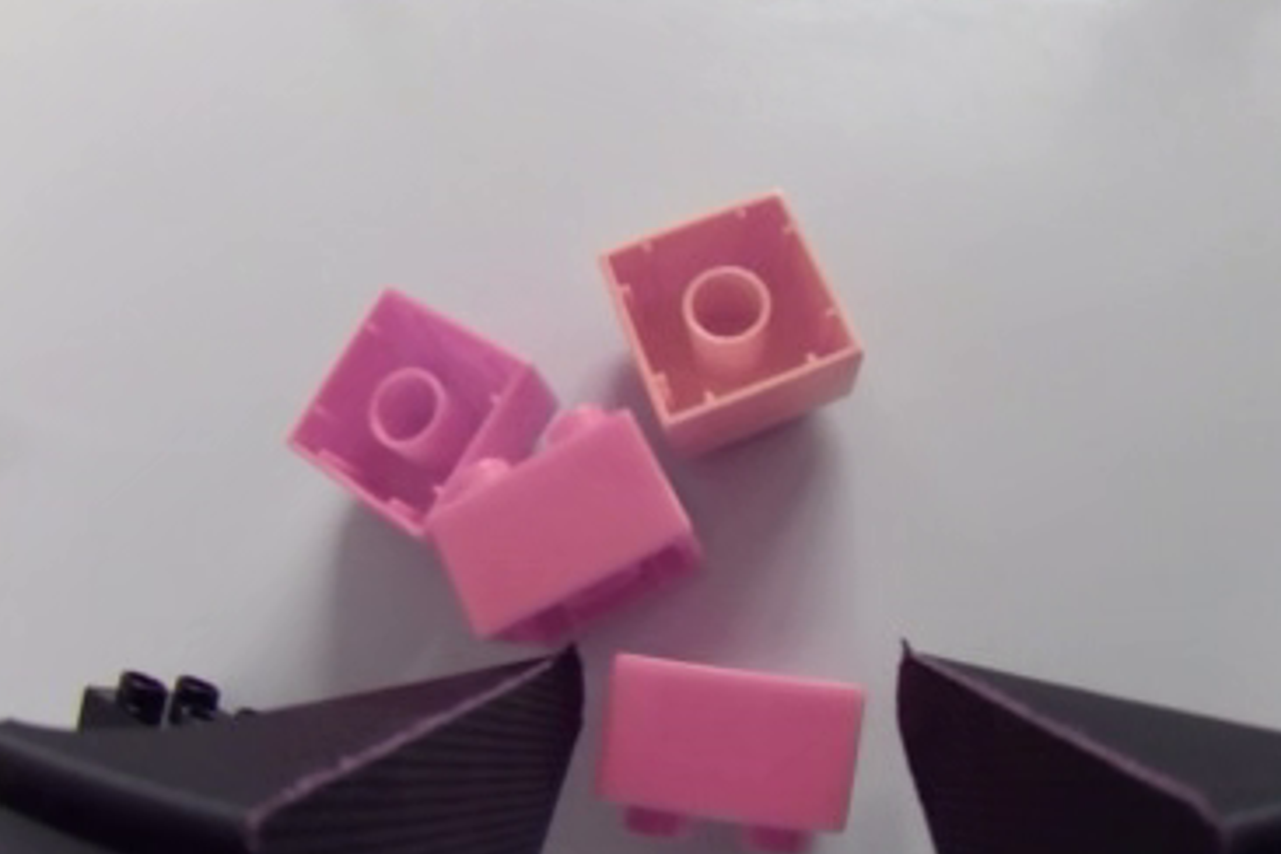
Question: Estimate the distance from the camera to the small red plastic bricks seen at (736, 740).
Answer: ~93 millimeters

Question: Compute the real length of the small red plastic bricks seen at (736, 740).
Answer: ~32 millimeters

